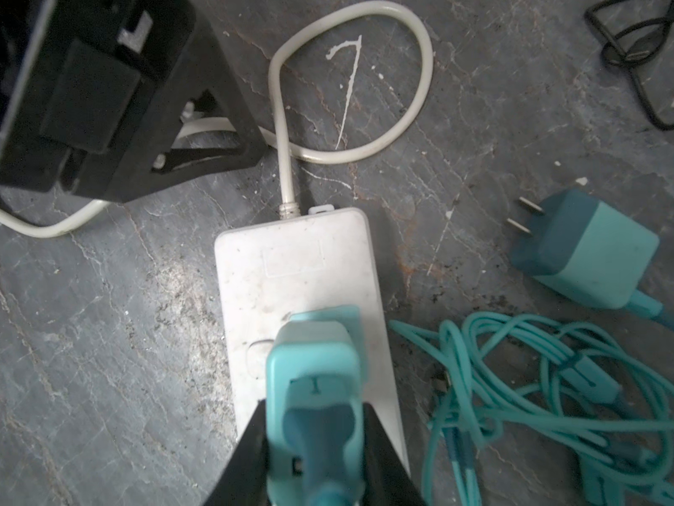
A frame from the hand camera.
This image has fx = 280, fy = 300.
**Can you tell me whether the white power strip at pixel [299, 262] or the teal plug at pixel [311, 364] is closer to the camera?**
The teal plug is in front.

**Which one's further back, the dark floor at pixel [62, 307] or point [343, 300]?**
The dark floor at pixel [62, 307] sits farther back.

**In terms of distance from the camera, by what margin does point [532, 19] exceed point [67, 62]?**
That's about 11.9 centimeters.

